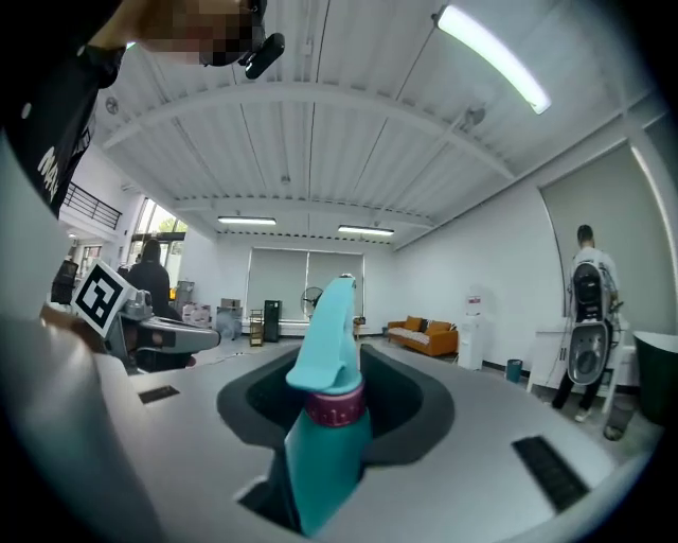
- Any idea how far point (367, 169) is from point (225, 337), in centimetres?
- 460.5 cm
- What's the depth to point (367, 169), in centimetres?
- 197.7 cm
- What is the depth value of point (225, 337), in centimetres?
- 325.5 cm
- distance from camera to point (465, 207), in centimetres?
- 226.4 cm
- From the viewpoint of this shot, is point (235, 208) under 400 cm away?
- yes
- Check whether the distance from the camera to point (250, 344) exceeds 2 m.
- yes
